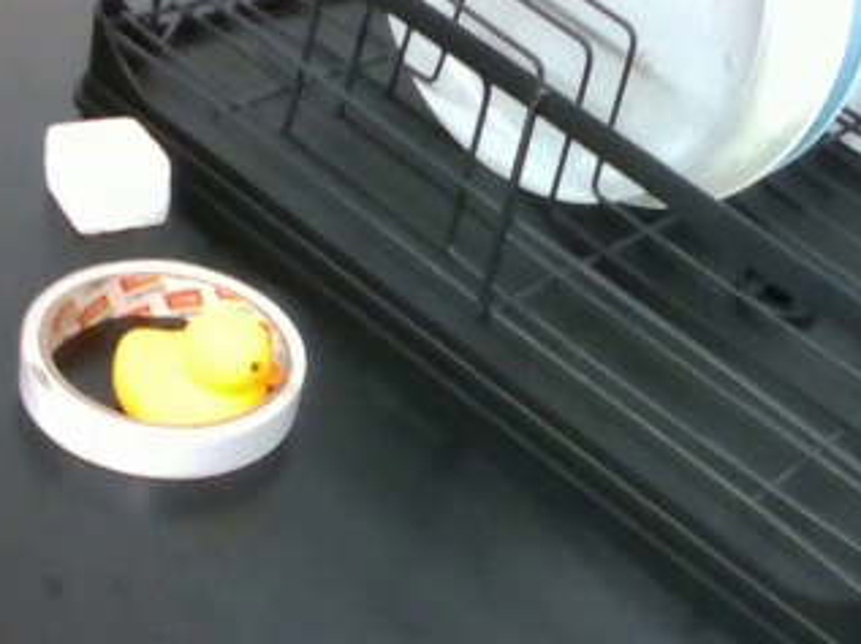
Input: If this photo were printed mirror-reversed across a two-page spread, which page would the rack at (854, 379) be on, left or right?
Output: Left.
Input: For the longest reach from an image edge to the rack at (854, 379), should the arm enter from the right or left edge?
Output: Left.
